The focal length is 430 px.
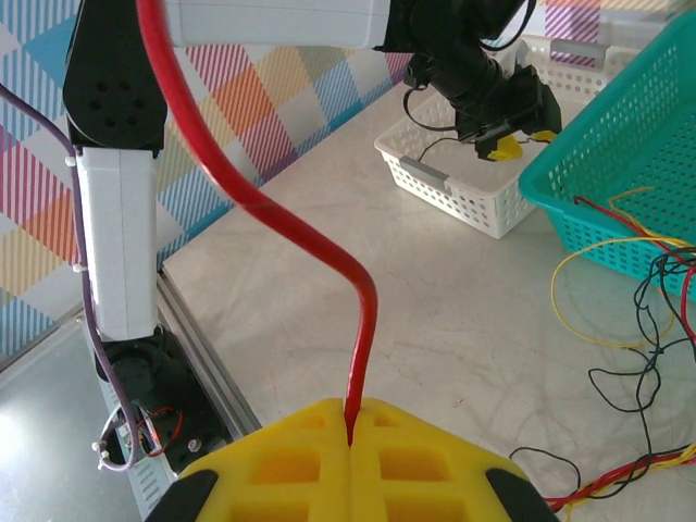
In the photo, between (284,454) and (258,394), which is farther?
(258,394)

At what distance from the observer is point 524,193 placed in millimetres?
407

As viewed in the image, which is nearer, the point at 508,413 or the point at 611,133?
the point at 508,413

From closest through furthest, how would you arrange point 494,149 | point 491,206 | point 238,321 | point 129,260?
point 129,260 → point 491,206 → point 494,149 → point 238,321

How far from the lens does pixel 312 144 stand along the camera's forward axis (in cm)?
85.5

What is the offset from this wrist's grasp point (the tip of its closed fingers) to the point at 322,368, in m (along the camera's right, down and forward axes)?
(-0.025, 0.084, 0.390)

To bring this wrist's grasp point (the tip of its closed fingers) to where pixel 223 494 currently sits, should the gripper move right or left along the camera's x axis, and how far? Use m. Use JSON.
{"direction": "left", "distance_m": 0.018}

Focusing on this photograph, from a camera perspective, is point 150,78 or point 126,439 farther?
point 126,439

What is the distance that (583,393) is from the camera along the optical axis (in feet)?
1.227

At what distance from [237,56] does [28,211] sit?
1.293ft

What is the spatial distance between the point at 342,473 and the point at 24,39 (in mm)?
688

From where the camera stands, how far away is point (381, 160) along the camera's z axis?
0.690 metres

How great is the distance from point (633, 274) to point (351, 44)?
0.340 metres

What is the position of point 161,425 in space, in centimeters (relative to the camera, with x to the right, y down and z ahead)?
(-20.9, 18.8, 48.8)

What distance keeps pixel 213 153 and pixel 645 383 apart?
430 millimetres

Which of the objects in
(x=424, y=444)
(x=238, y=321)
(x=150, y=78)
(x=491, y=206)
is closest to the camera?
(x=424, y=444)

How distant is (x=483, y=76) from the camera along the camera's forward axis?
0.415 m

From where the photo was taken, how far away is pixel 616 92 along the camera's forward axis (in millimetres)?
457

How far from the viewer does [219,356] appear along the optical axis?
0.547m

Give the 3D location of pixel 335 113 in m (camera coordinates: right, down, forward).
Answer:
(-0.015, -0.298, 0.854)

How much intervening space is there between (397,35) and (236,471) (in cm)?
36.5

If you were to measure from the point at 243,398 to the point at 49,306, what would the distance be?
42.7 cm

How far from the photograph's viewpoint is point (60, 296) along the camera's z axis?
697 millimetres

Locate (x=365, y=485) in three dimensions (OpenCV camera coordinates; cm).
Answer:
(0.3, 3.2, 6.0)

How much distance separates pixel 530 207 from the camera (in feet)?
1.664

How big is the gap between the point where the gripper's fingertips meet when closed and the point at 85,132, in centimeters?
28.6

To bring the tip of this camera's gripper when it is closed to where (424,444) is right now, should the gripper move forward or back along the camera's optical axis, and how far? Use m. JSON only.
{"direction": "back", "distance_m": 0.022}
